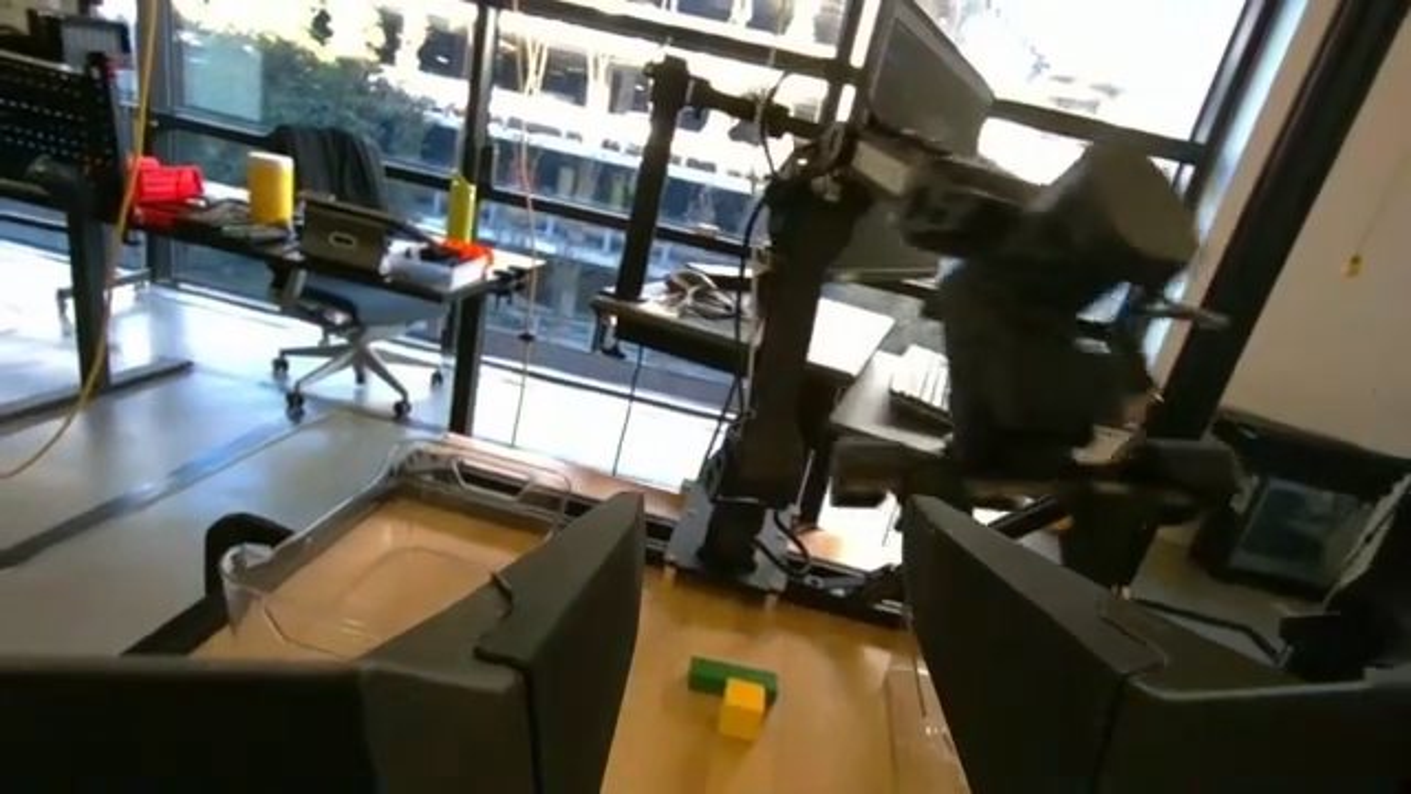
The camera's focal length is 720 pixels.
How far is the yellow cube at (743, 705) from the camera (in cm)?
53.4
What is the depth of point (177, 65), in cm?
342.8
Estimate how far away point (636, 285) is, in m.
1.284
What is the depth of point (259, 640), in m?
0.543
